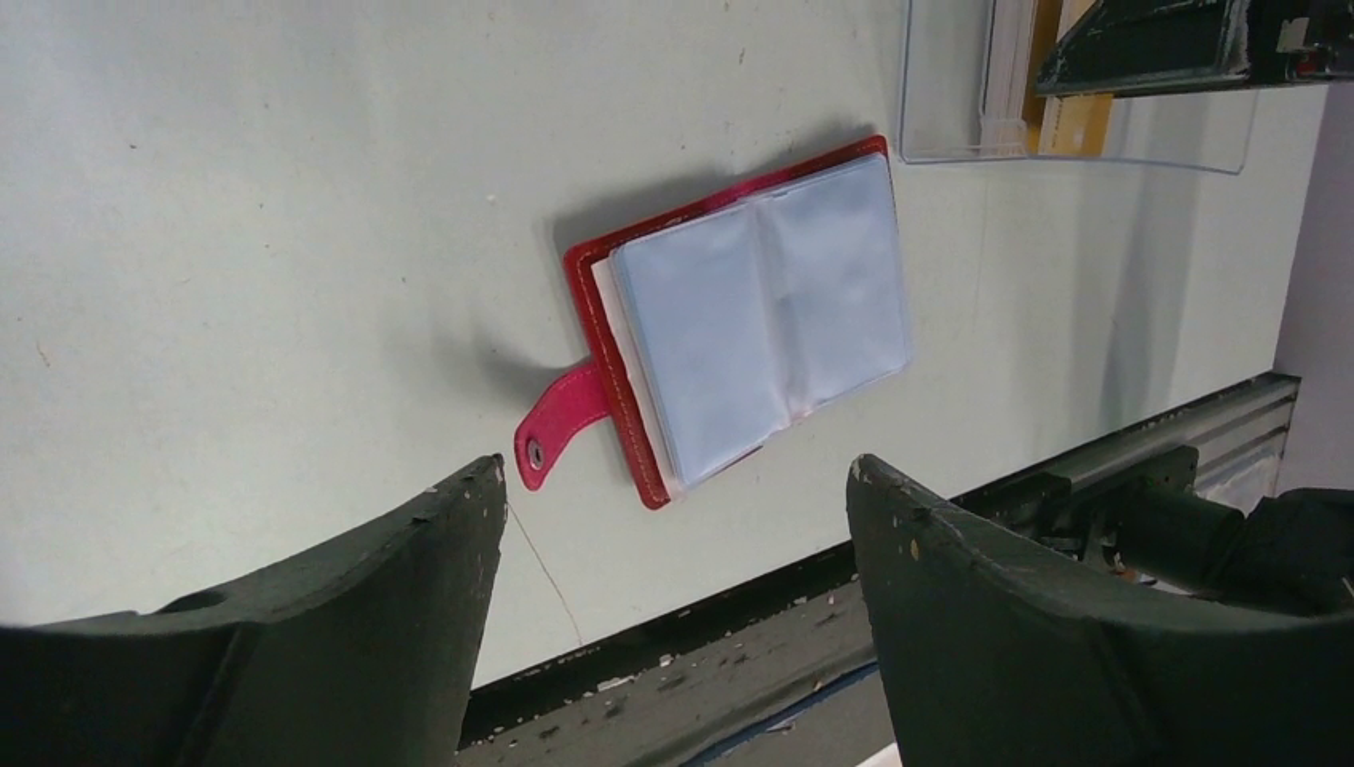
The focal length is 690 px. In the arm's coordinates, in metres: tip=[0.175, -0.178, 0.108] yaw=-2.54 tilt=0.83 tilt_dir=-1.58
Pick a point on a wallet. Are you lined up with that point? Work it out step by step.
Wallet: at (740, 302)
Going straight down, the gripper lands at: (517, 384)
Error right in the picture ≈ 0.084 m
Error up in the picture ≈ 0.024 m
Picture right, in the arm's axes = (cos(yaw), sin(yaw)) = (cos(-2.54), sin(-2.54)) = (-0.824, -0.566)
Picture up, in the arm's axes = (-sin(yaw), cos(yaw)) = (0.566, -0.824)
Move = error right * picture right + error up * picture up = 0.084 * (-0.824, -0.566) + 0.024 * (0.566, -0.824) = (-0.056, -0.067) m
Goal = tip + move = (0.175, -0.178) + (-0.056, -0.067) = (0.119, -0.245) m
Distance to move = sqrt((-0.056)^2 + (-0.067)^2) = 0.087 m
Lined up (within 0.02 m)? 0.087 >= 0.02, so no
